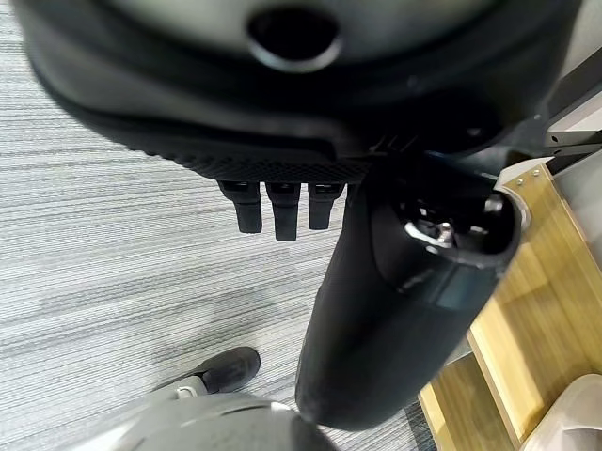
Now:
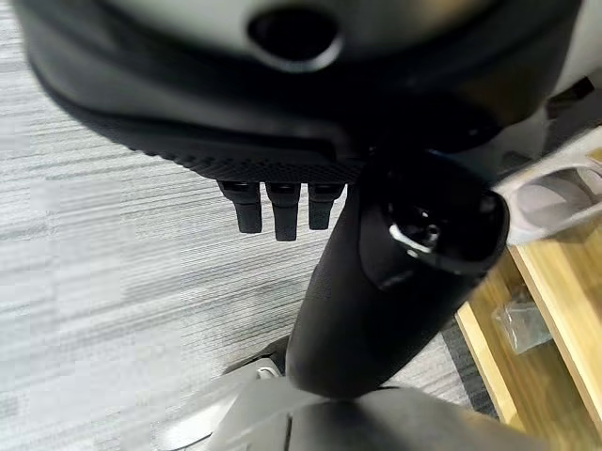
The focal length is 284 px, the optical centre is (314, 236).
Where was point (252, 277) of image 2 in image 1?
[190, 289]
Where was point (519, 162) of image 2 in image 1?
on the gripper
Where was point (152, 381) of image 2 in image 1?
[65, 403]
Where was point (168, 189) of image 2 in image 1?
[101, 190]
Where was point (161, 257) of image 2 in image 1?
[85, 265]
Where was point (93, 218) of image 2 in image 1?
[7, 218]
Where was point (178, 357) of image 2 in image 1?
[97, 377]
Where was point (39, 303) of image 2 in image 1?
out of view
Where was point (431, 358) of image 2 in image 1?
hidden
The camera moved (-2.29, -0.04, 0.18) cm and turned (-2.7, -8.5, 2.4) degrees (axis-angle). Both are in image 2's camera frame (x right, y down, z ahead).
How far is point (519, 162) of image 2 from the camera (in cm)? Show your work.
In image 1: it moves with the camera, so can't triangulate
Depth: about 6.0 cm
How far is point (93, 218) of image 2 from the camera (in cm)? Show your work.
In image 1: (7, 218)
Lens distortion: small
With the camera's turn undone = (7, 218) rotated by (2.7, 8.5, -2.4) degrees = (85, 218)
Disparity in x = 85 - 93 = -8 px, too small to triangulate
Depth: about 55.6 cm
